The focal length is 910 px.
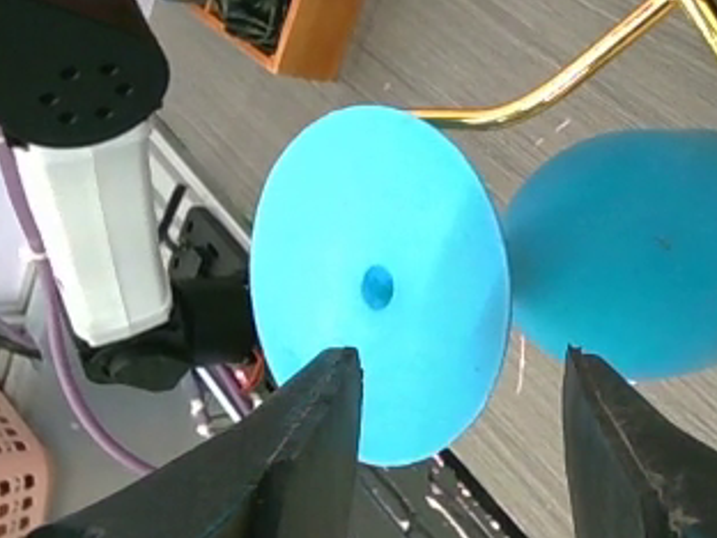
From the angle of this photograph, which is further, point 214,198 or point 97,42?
point 214,198

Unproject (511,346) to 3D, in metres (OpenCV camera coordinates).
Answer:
(0.086, 0.043, 0.503)

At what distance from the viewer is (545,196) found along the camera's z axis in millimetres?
243

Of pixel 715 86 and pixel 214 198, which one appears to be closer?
pixel 715 86

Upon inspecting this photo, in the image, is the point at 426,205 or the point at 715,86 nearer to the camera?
the point at 426,205

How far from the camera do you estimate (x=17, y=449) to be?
35.25 inches

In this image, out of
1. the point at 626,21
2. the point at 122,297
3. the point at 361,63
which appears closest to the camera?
the point at 626,21

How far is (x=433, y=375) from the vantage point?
0.598 ft

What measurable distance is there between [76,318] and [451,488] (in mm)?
236

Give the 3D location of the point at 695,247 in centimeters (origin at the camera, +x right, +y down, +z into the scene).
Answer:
(9.4, -0.6, 24.2)

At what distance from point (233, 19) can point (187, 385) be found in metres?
0.306

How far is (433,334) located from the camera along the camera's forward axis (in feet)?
0.597

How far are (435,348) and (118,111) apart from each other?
0.747ft

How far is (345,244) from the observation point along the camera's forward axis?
0.197 meters

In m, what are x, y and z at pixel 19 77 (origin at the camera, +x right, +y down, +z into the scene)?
(-0.117, -0.067, 0.330)

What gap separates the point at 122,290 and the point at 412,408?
0.354m

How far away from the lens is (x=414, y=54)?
546 millimetres

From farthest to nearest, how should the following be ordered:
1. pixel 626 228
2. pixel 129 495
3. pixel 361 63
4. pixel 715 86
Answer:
pixel 361 63
pixel 715 86
pixel 626 228
pixel 129 495

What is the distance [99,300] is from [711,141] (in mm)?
349

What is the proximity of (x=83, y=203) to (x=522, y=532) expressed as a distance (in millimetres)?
294

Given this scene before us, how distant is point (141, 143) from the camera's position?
41.7 centimetres

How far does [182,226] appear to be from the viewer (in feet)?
2.388

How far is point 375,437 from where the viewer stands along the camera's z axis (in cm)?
19.4
